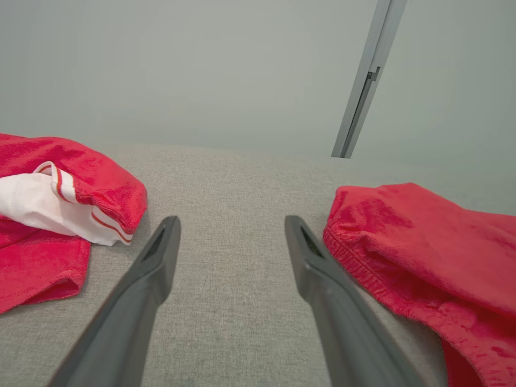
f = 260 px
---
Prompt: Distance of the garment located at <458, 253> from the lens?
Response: Around 0.212 m.

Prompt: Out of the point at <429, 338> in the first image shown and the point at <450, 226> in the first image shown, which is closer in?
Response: The point at <429, 338> in the first image shown.

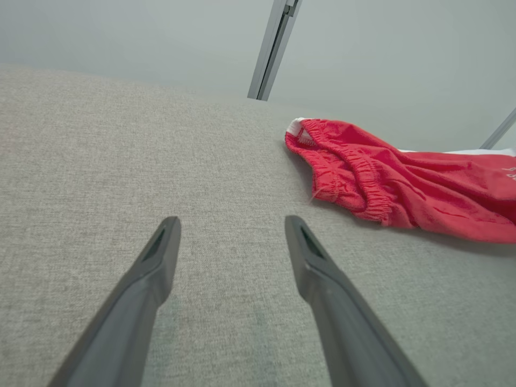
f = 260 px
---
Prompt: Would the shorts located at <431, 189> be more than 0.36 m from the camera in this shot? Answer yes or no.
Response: No.

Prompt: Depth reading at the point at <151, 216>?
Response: Around 0.155 m.

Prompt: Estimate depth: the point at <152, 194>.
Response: Around 0.166 m.

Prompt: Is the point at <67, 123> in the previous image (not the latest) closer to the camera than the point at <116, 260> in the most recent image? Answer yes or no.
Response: No.

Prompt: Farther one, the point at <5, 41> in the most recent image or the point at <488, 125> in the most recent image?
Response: The point at <488, 125> in the most recent image.

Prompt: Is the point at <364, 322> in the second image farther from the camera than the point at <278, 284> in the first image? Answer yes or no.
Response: No.

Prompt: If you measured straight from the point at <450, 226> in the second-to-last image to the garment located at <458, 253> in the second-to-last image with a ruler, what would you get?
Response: Around 0.029 m.

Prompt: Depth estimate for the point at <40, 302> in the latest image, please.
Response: Around 0.106 m.

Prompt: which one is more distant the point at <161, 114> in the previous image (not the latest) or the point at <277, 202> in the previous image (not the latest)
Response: The point at <161, 114> in the previous image (not the latest).

